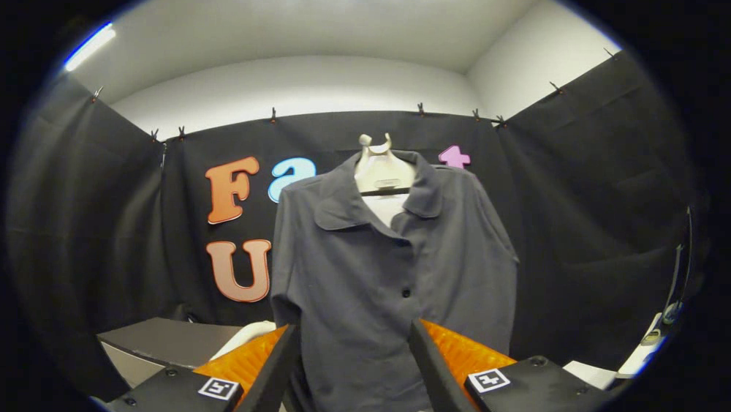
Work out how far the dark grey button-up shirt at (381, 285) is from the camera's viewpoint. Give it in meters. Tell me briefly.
Approximately 0.38 m.

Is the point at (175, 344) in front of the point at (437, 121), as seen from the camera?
Yep.

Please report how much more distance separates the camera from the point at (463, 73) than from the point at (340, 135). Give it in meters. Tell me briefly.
Something like 1.00 m.

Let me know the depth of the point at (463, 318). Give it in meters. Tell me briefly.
Around 0.37 m.

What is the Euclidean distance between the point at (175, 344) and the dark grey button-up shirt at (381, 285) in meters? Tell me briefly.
Around 0.55 m.

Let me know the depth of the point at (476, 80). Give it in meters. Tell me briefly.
Depth: 2.05 m.

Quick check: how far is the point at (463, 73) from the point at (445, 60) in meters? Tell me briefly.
Best guess: 0.31 m.

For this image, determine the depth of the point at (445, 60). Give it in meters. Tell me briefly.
Roughly 2.02 m from the viewpoint.

